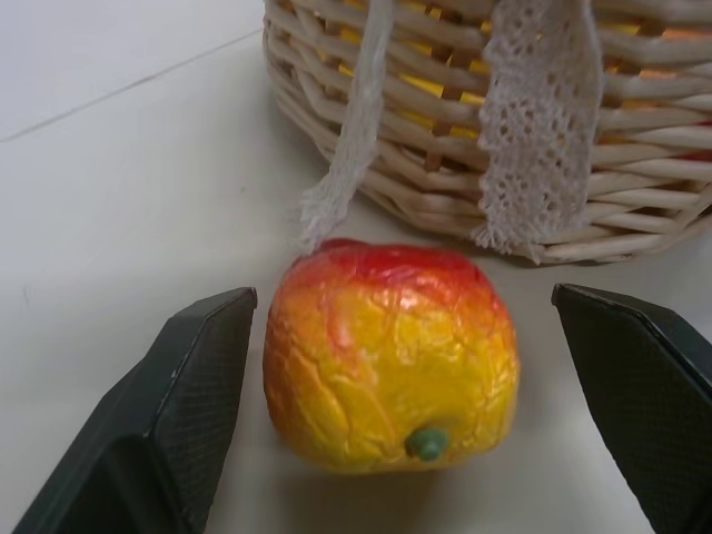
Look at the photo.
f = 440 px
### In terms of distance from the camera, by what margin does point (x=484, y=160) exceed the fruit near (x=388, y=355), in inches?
Around 1.4 inches

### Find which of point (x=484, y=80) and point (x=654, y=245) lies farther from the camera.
Point (x=654, y=245)

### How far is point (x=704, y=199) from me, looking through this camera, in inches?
Around 4.5 inches

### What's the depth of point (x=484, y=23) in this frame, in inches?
Around 3.6 inches

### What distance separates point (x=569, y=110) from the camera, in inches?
Around 3.4 inches

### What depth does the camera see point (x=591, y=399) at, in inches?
Around 3.4 inches

